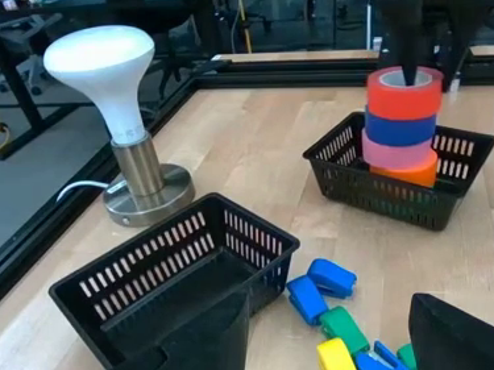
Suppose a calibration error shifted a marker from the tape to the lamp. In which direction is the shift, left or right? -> Left
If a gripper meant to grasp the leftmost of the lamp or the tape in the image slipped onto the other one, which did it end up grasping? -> The tape
